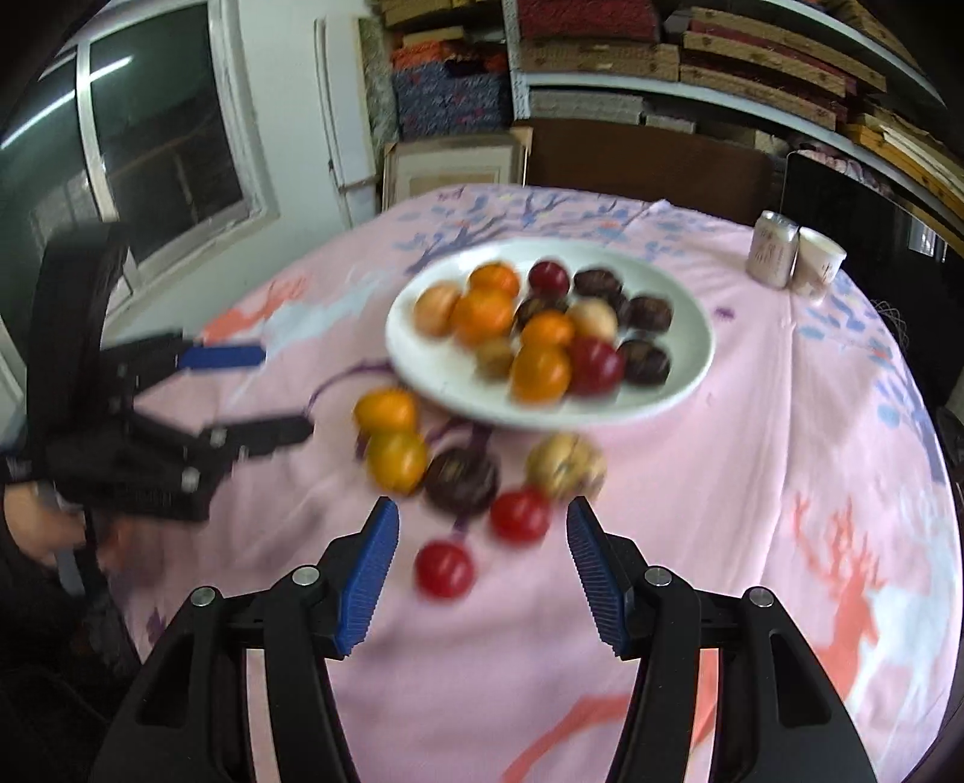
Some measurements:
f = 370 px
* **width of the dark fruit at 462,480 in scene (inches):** 1.6
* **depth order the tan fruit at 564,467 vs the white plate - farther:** white plate
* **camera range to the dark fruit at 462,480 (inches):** 7.6
